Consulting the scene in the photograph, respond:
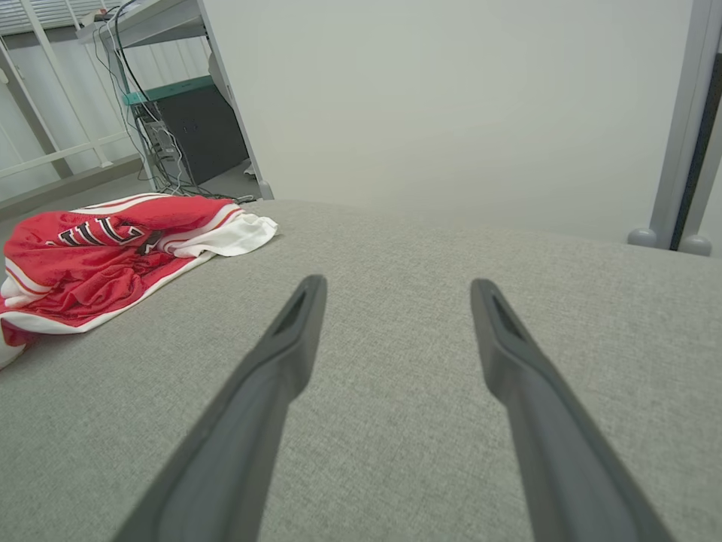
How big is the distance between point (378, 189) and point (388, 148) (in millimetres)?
103

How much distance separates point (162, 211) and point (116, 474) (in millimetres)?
270

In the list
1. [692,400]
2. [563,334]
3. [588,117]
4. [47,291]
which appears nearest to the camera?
[692,400]

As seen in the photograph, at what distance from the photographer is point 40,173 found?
2629mm

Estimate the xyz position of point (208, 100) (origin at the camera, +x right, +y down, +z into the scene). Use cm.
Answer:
(-82.6, -93.3, 209.0)

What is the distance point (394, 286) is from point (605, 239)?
0.456 metres

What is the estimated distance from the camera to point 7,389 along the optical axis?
12.30 inches

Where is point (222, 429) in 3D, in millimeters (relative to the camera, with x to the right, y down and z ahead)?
(-23, 27, 65)

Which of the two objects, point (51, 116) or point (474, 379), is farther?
point (51, 116)

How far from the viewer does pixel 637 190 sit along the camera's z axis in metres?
0.500

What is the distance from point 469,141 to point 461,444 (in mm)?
573

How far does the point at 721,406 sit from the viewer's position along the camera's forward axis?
0.526ft

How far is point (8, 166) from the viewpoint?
2.196 meters

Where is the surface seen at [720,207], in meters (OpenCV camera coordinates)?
(0.492, -0.087, 0.441)

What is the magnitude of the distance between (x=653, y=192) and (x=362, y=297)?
482mm

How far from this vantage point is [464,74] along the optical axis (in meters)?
0.583

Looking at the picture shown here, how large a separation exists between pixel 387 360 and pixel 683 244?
1.733 ft

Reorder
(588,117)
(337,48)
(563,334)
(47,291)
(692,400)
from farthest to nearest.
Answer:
(337,48)
(588,117)
(47,291)
(563,334)
(692,400)

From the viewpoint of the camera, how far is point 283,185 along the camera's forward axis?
1.063 meters

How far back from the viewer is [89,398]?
0.279m

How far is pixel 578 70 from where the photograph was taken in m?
0.476

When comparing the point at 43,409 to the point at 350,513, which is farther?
the point at 43,409

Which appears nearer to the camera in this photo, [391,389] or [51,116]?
[391,389]
